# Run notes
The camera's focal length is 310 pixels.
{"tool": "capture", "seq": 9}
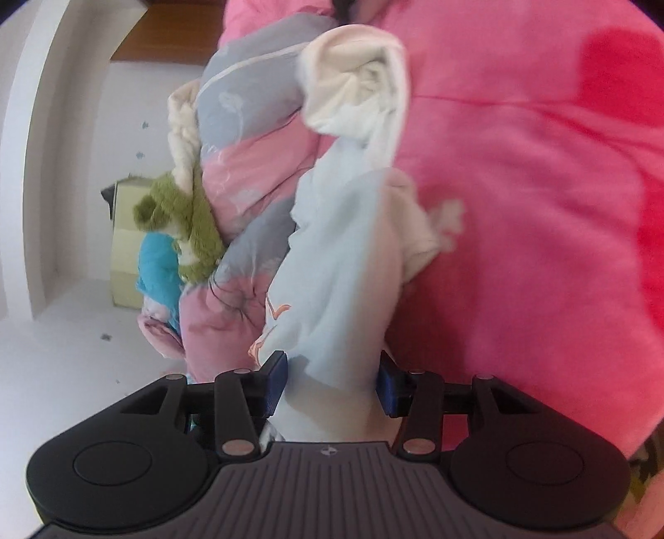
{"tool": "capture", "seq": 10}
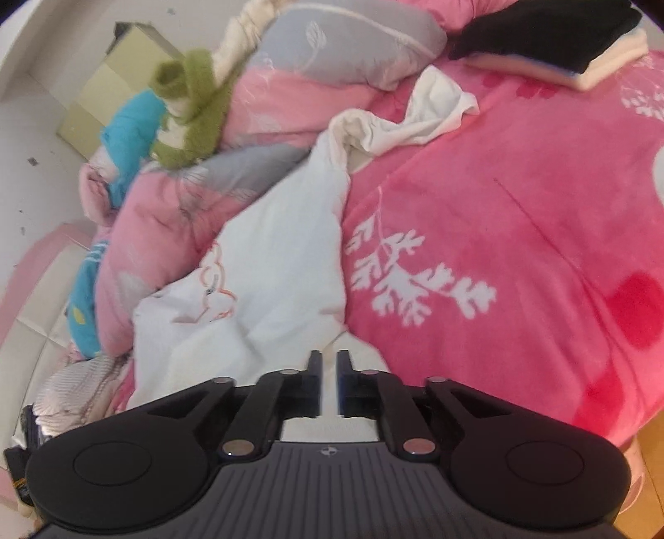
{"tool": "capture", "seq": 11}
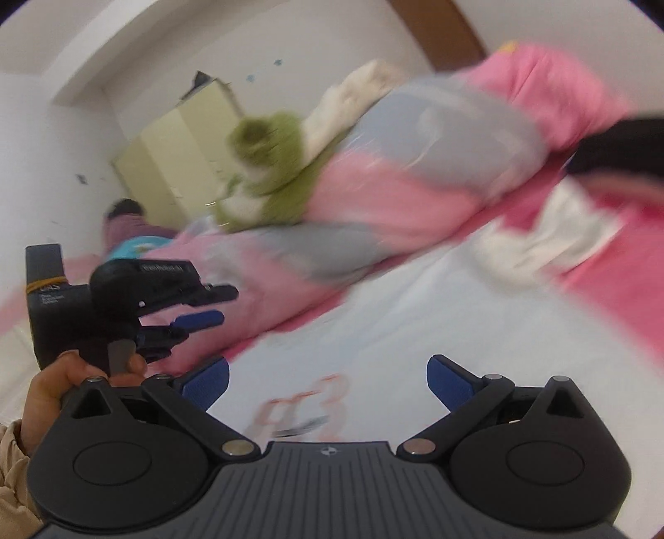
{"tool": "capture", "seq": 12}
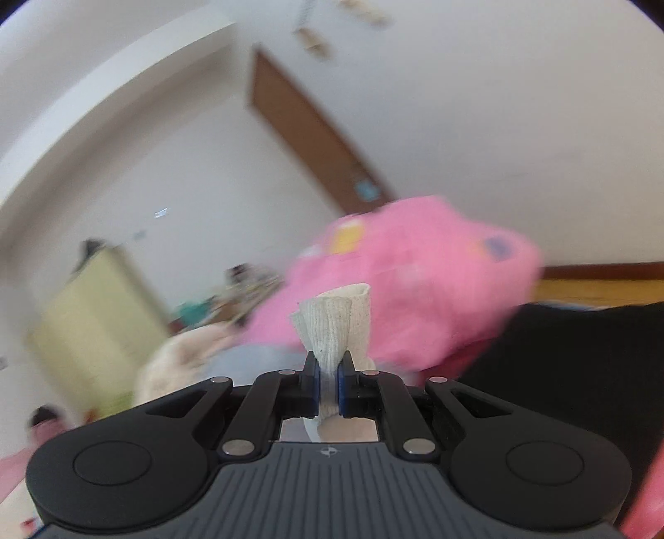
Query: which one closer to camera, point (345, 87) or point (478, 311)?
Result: point (478, 311)
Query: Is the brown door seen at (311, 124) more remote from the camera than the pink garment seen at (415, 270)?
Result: Yes.
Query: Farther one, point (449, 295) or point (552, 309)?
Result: point (449, 295)
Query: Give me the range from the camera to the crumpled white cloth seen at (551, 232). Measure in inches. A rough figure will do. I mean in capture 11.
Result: 12
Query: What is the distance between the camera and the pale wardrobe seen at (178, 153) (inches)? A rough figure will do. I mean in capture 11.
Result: 74
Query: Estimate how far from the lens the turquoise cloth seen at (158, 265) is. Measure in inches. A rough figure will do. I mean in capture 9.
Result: 29
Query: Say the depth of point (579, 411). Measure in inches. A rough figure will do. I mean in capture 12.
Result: 7
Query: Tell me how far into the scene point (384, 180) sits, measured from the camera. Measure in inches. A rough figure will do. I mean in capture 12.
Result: 66
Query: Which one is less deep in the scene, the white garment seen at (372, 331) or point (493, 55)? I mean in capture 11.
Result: white garment seen at (372, 331)
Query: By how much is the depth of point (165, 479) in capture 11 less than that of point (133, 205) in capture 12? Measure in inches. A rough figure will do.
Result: 81
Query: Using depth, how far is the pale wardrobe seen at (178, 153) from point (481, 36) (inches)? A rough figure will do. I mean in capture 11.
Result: 84
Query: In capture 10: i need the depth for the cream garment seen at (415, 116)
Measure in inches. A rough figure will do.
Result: 15
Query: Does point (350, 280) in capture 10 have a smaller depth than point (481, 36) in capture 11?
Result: Yes.
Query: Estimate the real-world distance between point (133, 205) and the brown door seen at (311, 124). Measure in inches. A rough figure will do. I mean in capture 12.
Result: 61
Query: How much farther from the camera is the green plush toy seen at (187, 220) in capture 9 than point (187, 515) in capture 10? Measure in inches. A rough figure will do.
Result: 21
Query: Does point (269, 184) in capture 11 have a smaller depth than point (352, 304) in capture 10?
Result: No.
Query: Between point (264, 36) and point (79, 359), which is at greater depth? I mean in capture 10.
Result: point (79, 359)
